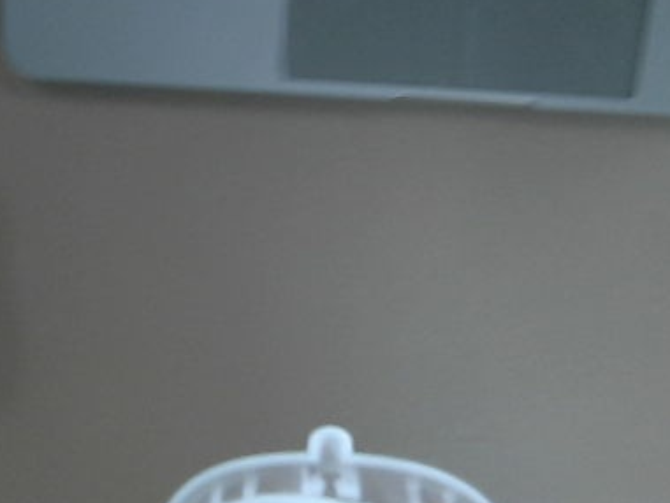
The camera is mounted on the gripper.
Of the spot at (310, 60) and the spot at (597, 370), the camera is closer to the spot at (310, 60).
